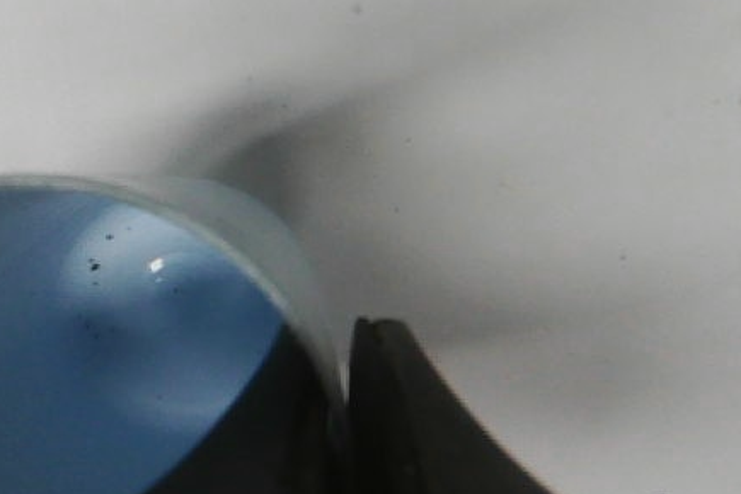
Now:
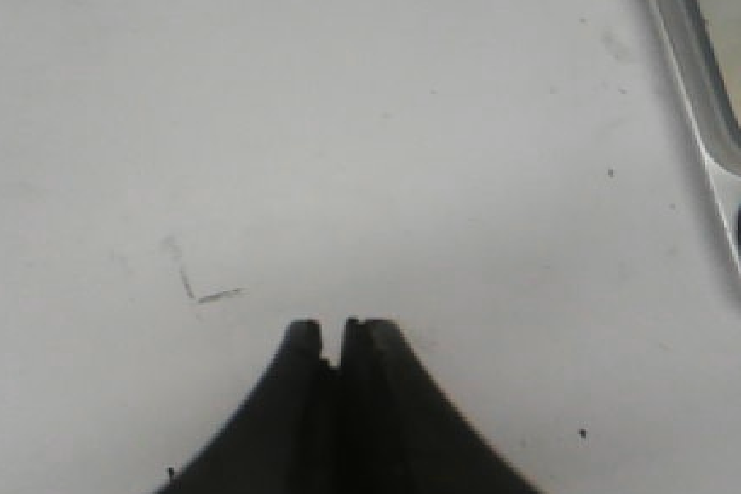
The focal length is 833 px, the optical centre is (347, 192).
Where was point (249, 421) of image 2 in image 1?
on the gripper
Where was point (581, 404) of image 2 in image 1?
[667, 459]
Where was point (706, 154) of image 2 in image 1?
out of view
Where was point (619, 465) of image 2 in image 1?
out of view
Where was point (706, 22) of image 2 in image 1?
out of view
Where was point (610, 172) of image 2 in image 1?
out of view
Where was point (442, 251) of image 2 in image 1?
[454, 230]
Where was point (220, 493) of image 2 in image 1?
on the gripper
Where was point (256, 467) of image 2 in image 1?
on the gripper
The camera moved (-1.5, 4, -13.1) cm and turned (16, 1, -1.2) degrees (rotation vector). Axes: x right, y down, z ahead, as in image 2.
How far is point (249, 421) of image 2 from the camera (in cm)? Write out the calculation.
Match in image 1: it moves with the camera, so can't triangulate
Depth ≈ 9.3 cm
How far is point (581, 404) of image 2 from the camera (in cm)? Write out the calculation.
Match in image 1: (667, 459)
Lens distortion: small
With the camera's turn undone = (667, 459) rotated by (-16, -1, 1.2) degrees = (687, 754)
Disparity in y = 754 - 404 = 350 px
Pixels from centre = 754 - 192 = 562 px
Depth = (focal length * move down - pixels from centre * move ahead) / disparity = (833 * 4 - 562 * (-13.1)) / 350 = (3332 - (-7362.2)) / 350 = 10694.2 / 350 = 30.6 cm
